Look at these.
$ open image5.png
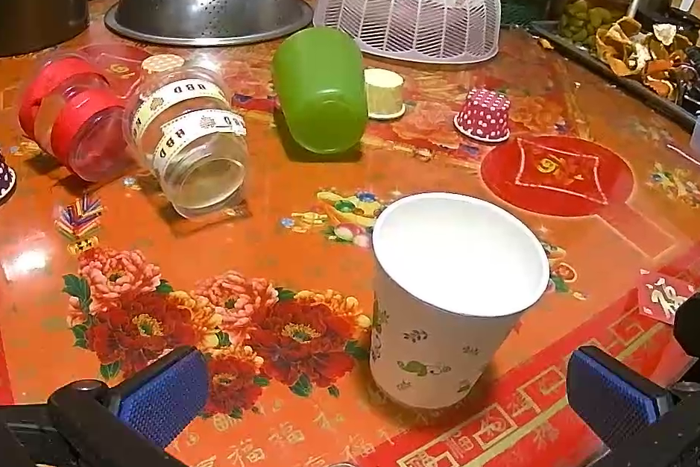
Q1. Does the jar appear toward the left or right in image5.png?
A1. left

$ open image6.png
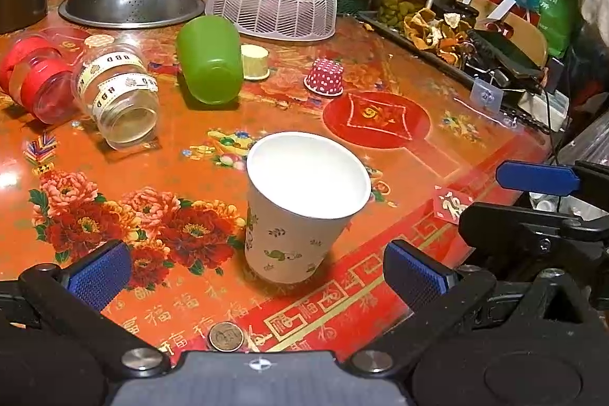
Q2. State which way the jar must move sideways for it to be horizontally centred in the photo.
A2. right

